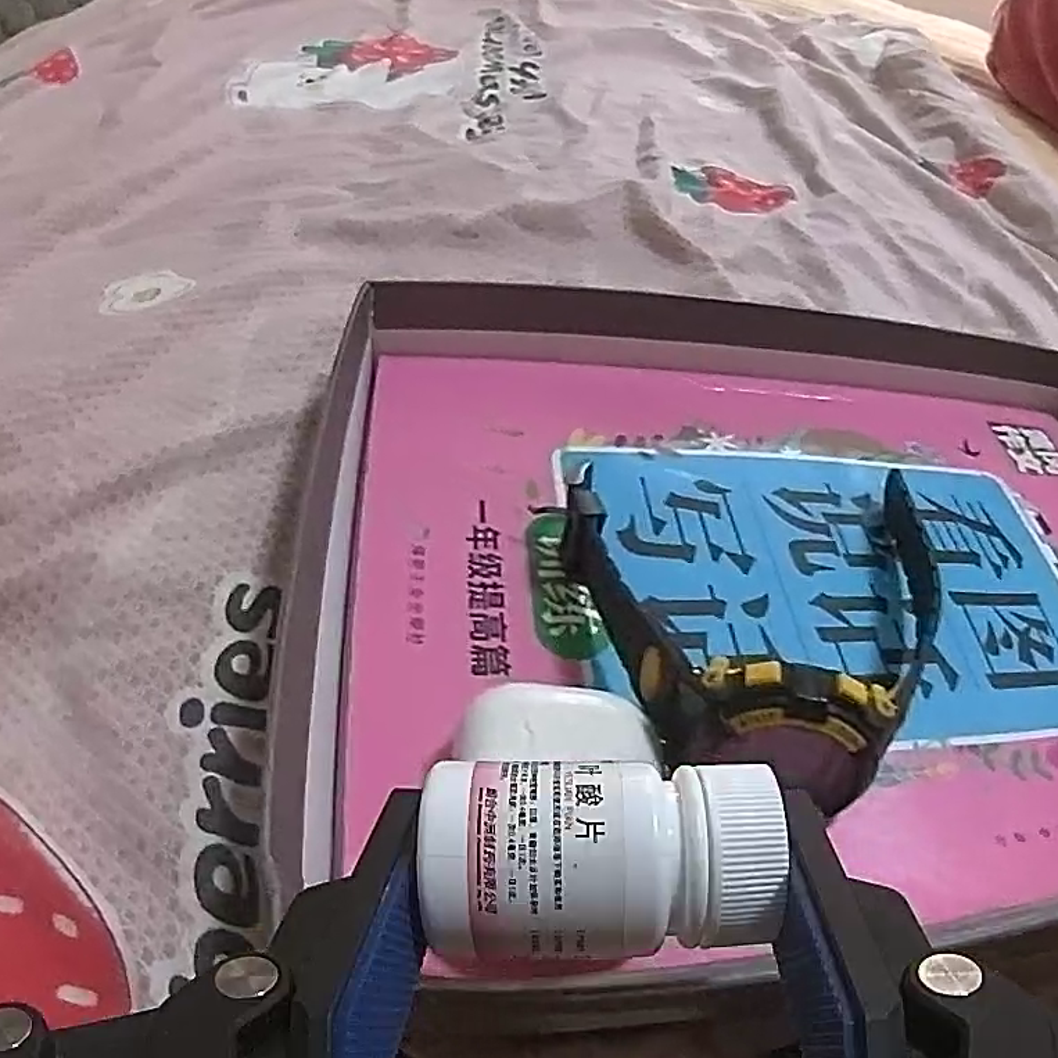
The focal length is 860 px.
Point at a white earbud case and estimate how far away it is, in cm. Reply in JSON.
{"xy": [553, 723], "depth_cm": 17.3}
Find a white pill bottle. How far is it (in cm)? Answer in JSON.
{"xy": [602, 861], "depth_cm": 9.9}
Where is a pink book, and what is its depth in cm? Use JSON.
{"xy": [456, 459], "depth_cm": 25.4}
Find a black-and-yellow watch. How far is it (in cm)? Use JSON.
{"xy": [761, 695], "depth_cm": 16.2}
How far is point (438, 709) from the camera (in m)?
0.195
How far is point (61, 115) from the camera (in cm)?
38.1
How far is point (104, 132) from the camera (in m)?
0.371
